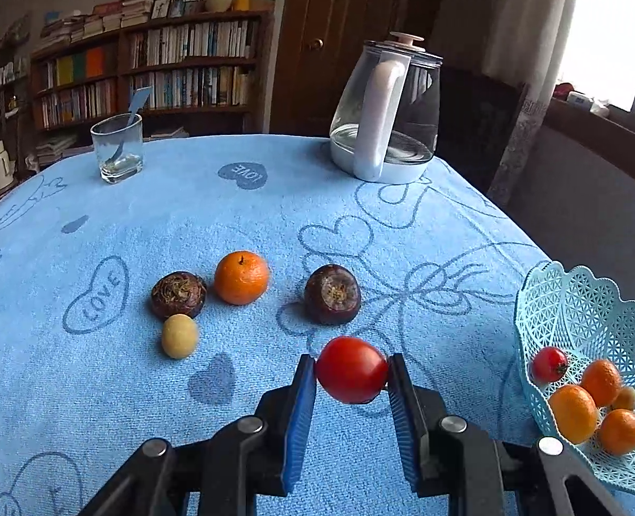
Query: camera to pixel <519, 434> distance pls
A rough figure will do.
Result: Approx. 16 centimeters.
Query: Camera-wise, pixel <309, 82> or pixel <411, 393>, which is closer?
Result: Pixel <411, 393>.
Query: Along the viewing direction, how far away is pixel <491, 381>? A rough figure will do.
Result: Approx. 19 centimeters.
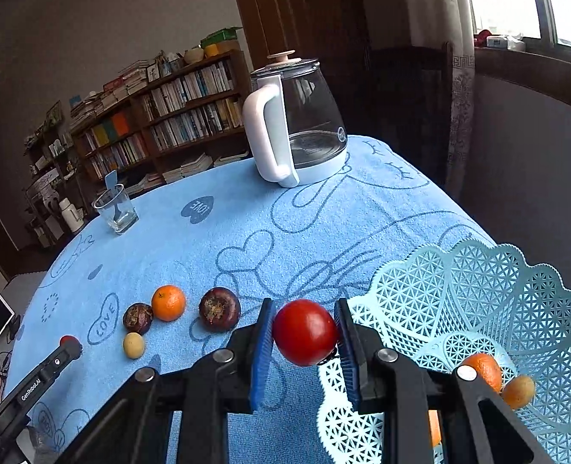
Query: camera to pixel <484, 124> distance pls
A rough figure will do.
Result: Approx. 70 centimeters.
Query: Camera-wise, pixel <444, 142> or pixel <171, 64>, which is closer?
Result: Pixel <444, 142>.
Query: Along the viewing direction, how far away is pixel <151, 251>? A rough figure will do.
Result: Approx. 37 centimeters.
